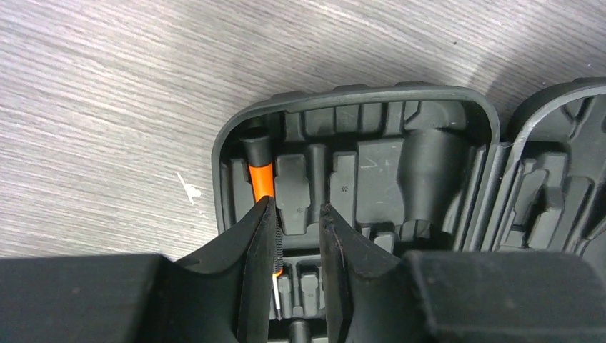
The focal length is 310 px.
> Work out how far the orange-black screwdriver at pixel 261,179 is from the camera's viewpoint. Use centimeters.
around 16cm
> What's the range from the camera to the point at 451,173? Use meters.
around 0.17m
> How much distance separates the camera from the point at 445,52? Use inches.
around 6in
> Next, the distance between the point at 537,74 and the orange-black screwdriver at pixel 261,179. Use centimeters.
around 16cm
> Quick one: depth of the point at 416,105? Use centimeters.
around 15cm
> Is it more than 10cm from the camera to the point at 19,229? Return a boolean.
true
